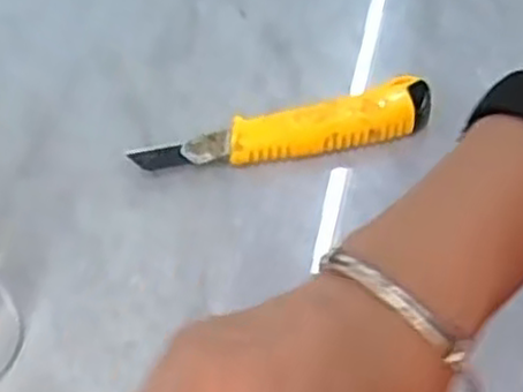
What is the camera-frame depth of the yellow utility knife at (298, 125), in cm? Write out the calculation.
Edges: (137, 167), (431, 97)
Real size across the line of sight: about 18.1 cm
Apparent size = sqrt((431 - 137)^2 + (167 - 97)^2) = 302 px
Focal length: about 830 px
Depth = focal length * real size / apparent size = 830 * 18.1 / 302 = 49.7 cm
